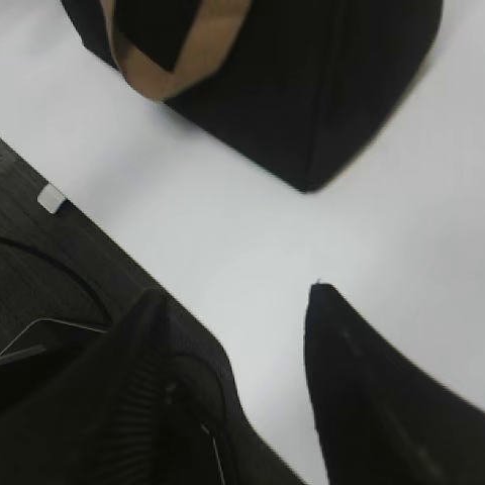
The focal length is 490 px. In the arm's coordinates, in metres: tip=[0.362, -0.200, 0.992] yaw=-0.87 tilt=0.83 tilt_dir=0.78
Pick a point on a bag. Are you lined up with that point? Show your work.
Bag: at (321, 82)
Going straight down, the gripper lands at: (261, 395)
Gap right in the image ≈ 0.040 m
Gap up in the image ≈ 0.152 m
Image right, in the arm's axes = (cos(yaw), sin(yaw)) = (cos(-0.87), sin(-0.87)) = (0.645, -0.764)
Image up, in the arm's axes = (-sin(yaw), cos(yaw)) = (0.764, 0.645)
Move = gap right × image right + gap up × image up = 0.040 × (0.645, -0.764) + 0.152 × (0.764, 0.645) = (0.142, 0.067) m
Target = tip + move = (0.362, -0.200) + (0.142, 0.067) = (0.504, -0.133) m
Length of the move = √(0.142² + 0.067²) = 0.157 m
Lined up (within 0.02 m)? 0.157 ≥ 0.02, so no
